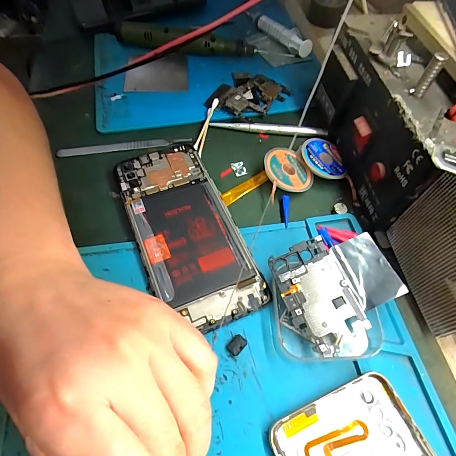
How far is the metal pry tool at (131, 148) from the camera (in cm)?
28.7
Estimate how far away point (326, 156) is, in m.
0.27
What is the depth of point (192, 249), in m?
0.23
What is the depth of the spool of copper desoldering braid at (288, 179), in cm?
26.7
